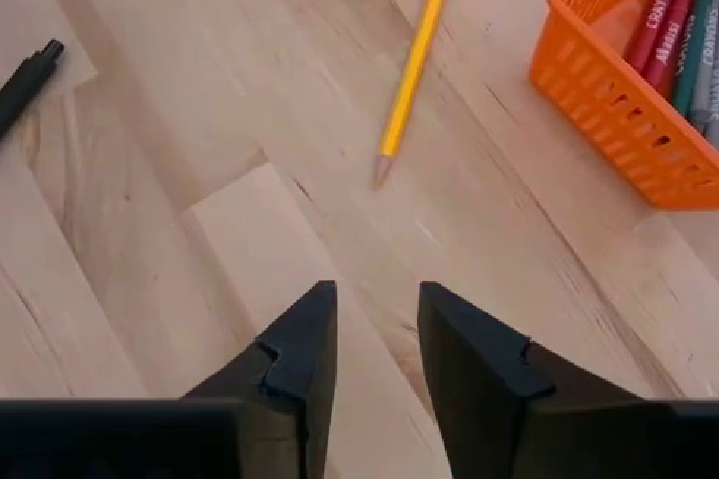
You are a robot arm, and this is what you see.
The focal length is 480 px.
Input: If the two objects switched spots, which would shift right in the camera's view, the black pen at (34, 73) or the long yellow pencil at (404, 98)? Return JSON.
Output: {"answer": "the black pen"}
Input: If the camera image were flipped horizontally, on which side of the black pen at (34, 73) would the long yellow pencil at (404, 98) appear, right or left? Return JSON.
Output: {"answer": "left"}
